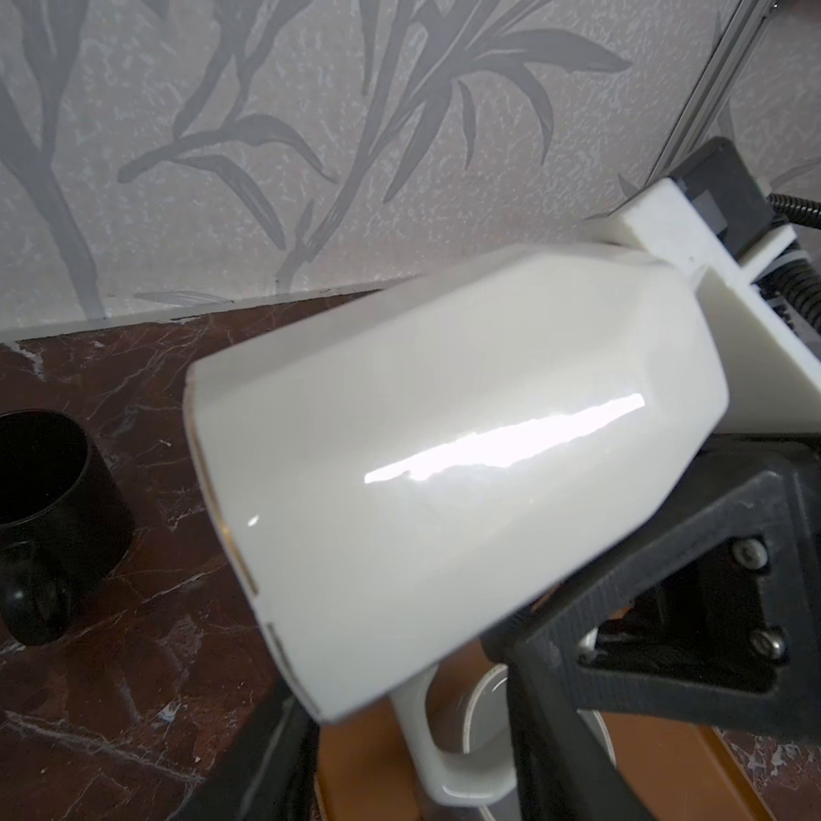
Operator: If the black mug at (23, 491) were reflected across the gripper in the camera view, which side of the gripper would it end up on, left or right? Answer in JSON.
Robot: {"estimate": "right"}
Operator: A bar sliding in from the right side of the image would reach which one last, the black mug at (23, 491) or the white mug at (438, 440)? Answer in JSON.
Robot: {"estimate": "the black mug"}
